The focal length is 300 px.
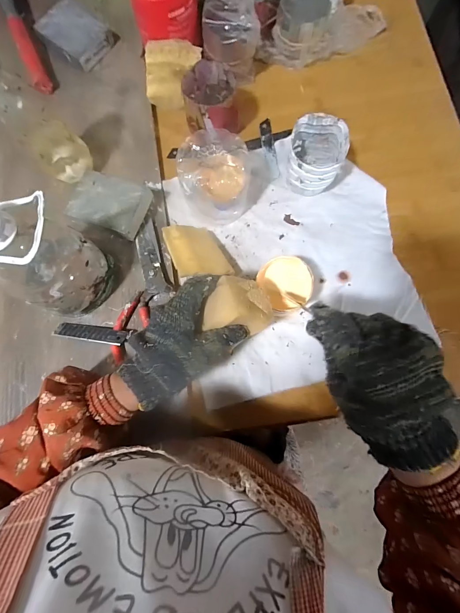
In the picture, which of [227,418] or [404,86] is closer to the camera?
[227,418]

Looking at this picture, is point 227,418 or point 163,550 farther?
point 227,418

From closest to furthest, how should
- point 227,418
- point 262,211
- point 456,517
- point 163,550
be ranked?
1. point 163,550
2. point 456,517
3. point 227,418
4. point 262,211

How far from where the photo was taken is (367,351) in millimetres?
210

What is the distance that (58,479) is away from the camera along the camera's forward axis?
203 millimetres

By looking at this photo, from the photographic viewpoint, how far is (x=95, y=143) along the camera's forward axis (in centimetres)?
42.4

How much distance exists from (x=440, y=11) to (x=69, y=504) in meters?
1.433

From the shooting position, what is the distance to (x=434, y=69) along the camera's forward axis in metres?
0.421

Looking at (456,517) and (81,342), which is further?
(81,342)

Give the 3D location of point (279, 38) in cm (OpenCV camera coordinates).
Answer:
(7.0, -38.2, 42.3)

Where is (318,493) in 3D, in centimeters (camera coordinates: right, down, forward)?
(33.8, 71.3, 113.0)

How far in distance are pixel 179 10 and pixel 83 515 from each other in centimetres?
52.5

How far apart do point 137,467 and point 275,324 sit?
22.9 cm

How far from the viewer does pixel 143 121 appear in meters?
0.429

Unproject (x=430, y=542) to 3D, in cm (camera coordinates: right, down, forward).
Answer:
(14.6, 17.1, 21.5)

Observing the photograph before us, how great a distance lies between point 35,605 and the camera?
141 mm

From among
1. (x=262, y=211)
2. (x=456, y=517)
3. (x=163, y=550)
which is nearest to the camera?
(x=163, y=550)

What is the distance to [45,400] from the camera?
253 millimetres

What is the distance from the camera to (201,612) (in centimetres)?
15.1

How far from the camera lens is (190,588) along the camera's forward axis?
6.23 inches

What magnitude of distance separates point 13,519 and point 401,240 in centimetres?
48.5

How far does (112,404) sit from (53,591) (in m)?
0.131

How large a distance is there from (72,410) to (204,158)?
11.61 inches
